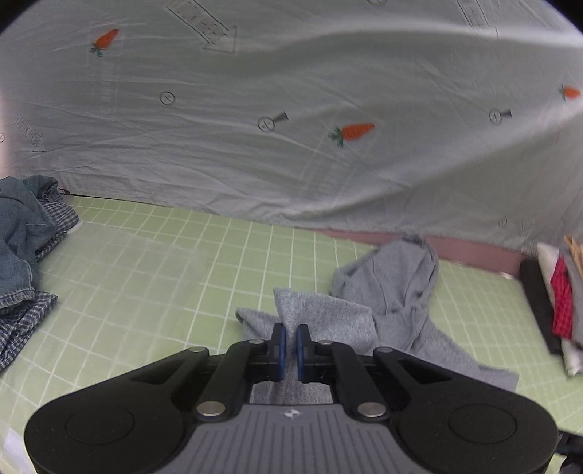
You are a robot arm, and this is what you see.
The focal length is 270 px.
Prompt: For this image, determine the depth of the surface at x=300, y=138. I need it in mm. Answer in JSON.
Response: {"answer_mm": 414}

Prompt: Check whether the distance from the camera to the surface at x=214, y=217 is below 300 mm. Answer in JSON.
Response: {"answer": false}

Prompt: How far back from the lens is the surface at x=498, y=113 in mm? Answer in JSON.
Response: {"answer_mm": 322}

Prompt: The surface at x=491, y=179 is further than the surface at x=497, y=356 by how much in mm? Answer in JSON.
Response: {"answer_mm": 80}

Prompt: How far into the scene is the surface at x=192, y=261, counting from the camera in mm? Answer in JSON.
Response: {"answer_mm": 390}

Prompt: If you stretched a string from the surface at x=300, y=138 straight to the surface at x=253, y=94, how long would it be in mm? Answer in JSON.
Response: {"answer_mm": 108}

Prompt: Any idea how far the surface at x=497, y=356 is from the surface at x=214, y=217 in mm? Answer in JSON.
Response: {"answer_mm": 573}

